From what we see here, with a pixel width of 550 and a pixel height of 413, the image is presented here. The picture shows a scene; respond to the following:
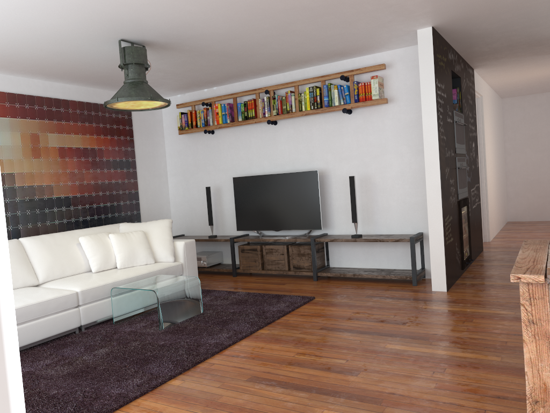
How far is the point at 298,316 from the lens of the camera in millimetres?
4121

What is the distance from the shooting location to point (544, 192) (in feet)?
30.9

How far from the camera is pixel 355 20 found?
411cm

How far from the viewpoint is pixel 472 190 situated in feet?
19.9

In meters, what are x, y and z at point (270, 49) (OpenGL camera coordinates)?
(-0.04, 1.58, -4.82)

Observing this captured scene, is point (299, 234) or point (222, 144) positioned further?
point (222, 144)

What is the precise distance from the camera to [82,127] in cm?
580

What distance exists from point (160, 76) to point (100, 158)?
4.32 feet

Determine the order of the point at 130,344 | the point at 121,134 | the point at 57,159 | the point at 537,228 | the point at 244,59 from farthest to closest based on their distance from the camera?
the point at 537,228, the point at 121,134, the point at 57,159, the point at 244,59, the point at 130,344

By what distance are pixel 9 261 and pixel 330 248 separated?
5253 millimetres

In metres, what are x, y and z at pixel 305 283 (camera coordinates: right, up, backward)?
(0.35, -0.87, -5.39)

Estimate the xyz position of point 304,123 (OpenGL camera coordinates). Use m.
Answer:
(0.36, 1.01, -5.81)

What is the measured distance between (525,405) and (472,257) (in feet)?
12.5

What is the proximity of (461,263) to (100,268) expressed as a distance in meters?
3.80

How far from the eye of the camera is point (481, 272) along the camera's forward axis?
530cm

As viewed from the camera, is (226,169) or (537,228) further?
(537,228)

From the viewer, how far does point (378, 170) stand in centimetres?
538

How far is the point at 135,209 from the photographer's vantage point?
6457 millimetres

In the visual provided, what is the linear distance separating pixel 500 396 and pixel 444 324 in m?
1.20

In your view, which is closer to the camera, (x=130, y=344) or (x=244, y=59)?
(x=130, y=344)

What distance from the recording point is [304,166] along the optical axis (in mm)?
5859

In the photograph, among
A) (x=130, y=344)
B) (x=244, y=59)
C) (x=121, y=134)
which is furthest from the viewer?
(x=121, y=134)

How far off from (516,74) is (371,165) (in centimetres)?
342
